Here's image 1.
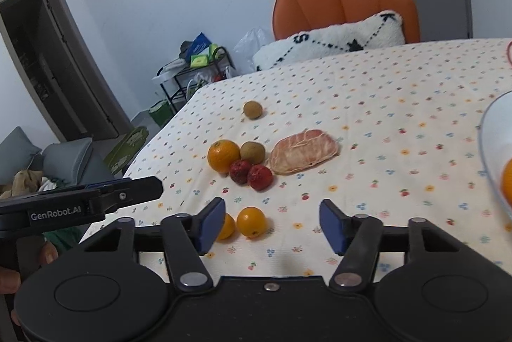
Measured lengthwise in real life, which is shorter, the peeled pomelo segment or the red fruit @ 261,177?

red fruit

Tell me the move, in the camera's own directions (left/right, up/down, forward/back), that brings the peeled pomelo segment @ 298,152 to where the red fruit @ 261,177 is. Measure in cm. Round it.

left: 4, then down: 2, then back: 1

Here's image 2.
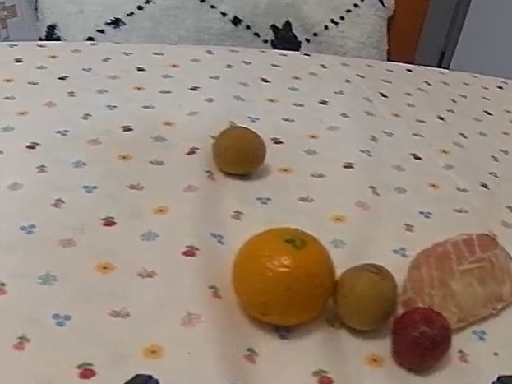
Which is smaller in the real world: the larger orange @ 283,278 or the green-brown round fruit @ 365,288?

green-brown round fruit

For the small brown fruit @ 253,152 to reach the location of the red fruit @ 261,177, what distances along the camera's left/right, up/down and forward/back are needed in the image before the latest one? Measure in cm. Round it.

right: 1, then down: 2, then back: 3

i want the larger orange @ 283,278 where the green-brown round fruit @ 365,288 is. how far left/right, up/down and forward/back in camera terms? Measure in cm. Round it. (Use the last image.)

right: 3, then down: 1, then forward: 1

